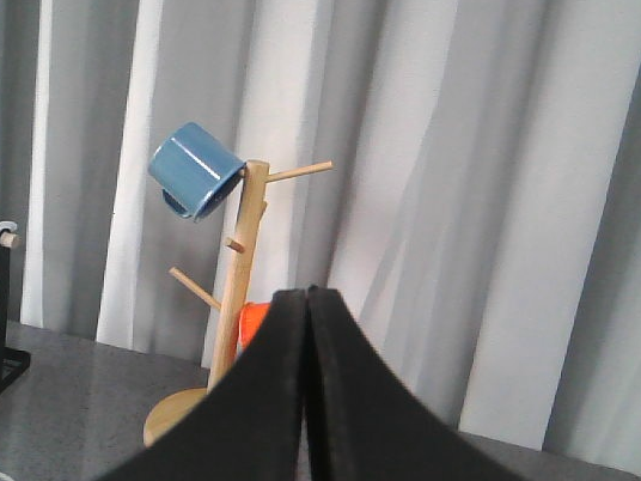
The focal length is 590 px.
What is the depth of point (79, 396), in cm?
62.8
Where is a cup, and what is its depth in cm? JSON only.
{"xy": [195, 170], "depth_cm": 53.2}
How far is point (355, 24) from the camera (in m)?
0.633
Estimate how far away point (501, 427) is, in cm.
68.3
